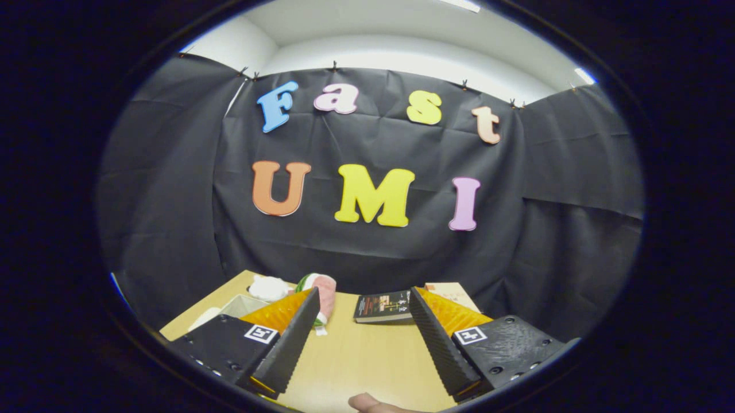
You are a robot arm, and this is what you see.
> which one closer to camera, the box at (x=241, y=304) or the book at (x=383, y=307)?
It looks like the box is nearer.
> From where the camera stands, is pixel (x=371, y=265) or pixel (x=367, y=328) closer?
Pixel (x=367, y=328) is closest.
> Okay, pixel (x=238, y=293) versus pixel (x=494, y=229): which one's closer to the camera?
Going with pixel (x=238, y=293).
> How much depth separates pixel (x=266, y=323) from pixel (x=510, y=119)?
Pixel (x=510, y=119) sits 72.9 cm further back.
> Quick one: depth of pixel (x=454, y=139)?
About 86.0 cm from the camera.
